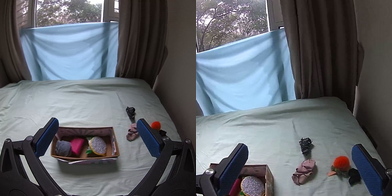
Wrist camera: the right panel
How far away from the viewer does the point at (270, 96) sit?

1188 mm

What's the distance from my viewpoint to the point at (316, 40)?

816 mm

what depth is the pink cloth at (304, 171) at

458 mm

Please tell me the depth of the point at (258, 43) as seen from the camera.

964 mm

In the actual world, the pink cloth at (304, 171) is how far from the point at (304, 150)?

120 mm

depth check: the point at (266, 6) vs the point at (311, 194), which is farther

The point at (266, 6)

